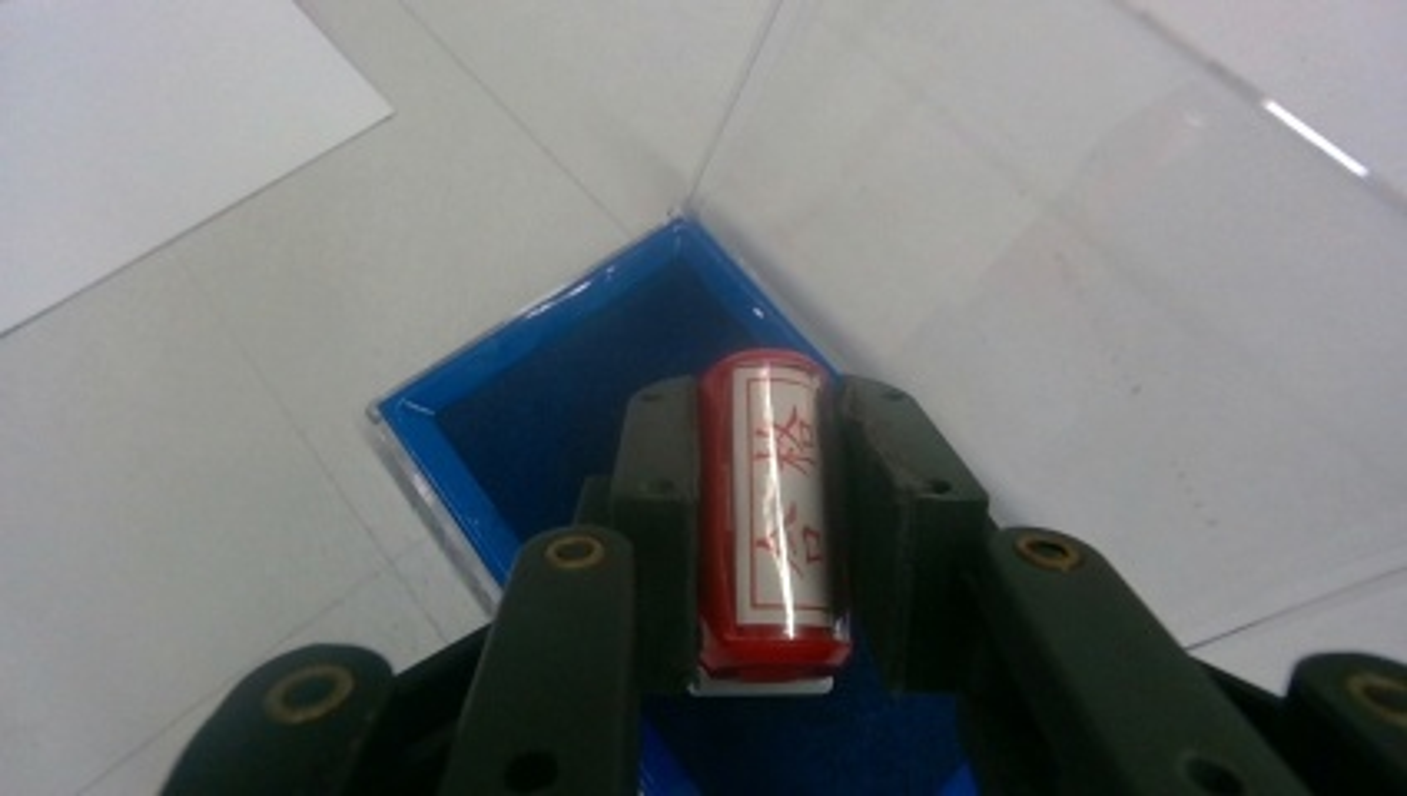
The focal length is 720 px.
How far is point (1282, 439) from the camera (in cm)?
17.7
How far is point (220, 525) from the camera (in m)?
0.153
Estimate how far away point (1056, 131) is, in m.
0.212
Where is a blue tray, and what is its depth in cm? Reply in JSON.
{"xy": [506, 419], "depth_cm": 15.0}
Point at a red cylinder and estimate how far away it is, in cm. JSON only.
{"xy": [768, 605], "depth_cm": 8.8}
